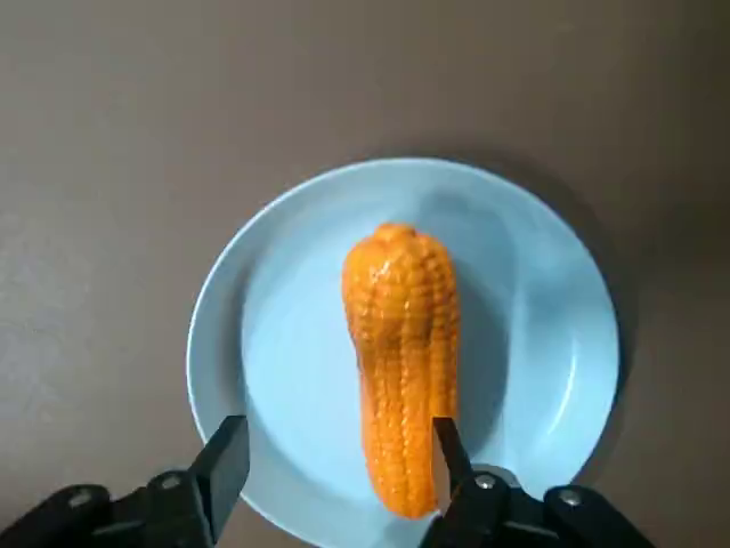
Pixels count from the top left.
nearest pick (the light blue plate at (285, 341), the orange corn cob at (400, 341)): The orange corn cob.
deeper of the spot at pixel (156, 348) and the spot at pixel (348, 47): The spot at pixel (156, 348).
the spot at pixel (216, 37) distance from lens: 17.7 centimetres.
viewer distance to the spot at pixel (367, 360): 16.4 centimetres.
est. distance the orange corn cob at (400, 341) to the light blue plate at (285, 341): 6.7 centimetres.
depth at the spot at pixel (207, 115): 18.4 centimetres.
